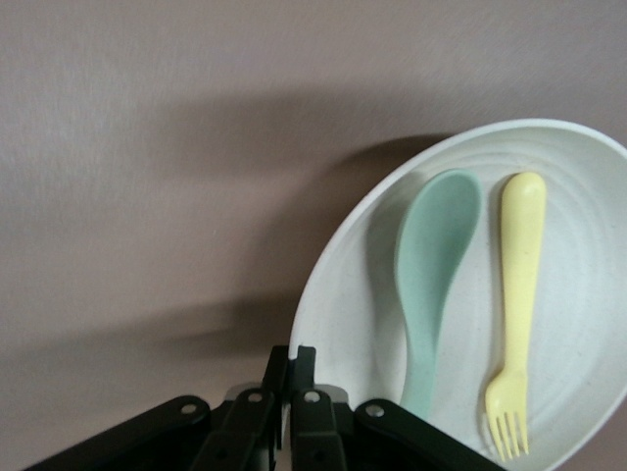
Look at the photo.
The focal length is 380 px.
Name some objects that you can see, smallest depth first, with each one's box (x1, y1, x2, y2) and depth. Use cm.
- green spoon: [396, 170, 481, 419], 15.8 cm
- yellow fork: [485, 173, 546, 461], 16.8 cm

